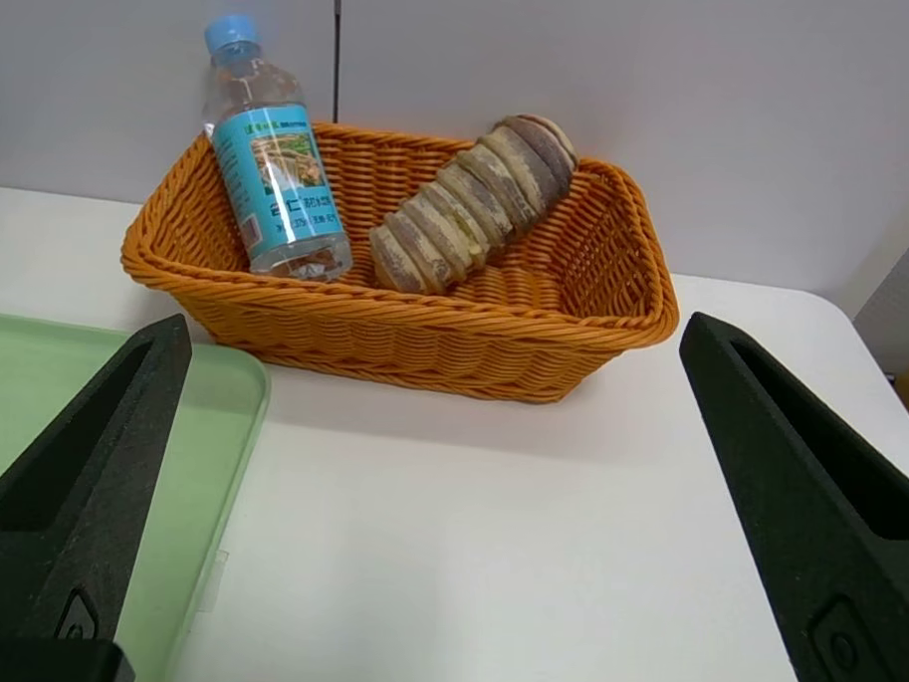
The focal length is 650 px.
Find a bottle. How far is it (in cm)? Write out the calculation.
Position in the image: (259, 132)
Edges: (220, 166), (314, 136)
Size in the image = sqrt((314 - 220)^2 + (166 - 136)^2) = 99 px
Real size: about 6.1 cm
Depth = focal length * real size / size in the image = 650 * 6.1 / 99 = 40.1 cm
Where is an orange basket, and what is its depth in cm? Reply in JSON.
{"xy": [423, 335], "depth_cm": 34.2}
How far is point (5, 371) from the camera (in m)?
0.385
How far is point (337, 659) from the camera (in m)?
0.278
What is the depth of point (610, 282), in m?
0.394
